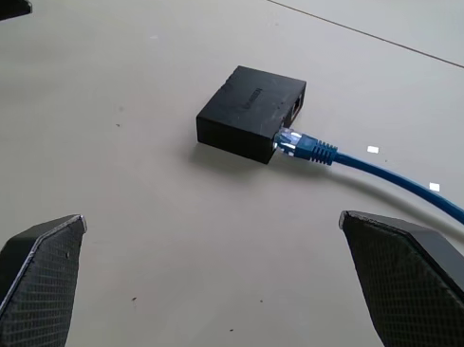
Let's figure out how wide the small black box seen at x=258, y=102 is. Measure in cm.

4.6 cm.

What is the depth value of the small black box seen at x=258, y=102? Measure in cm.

20.8 cm.

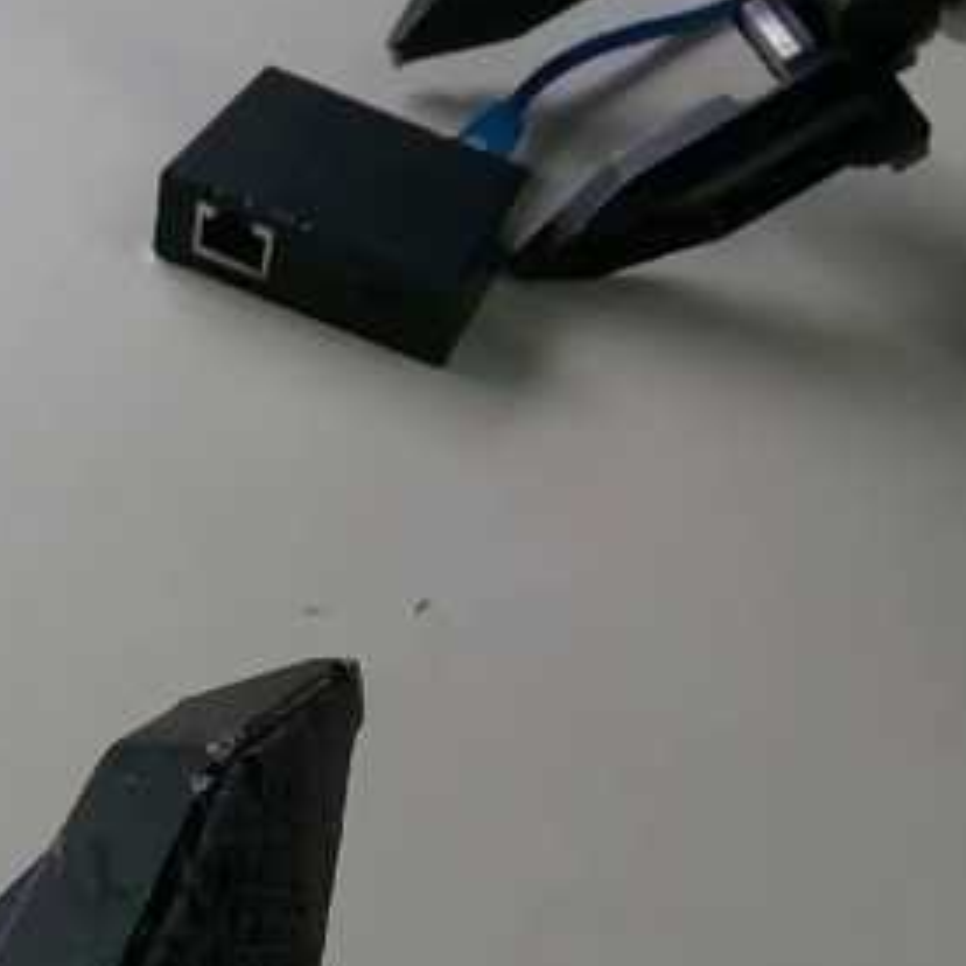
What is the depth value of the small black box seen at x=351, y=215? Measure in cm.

24.2 cm.

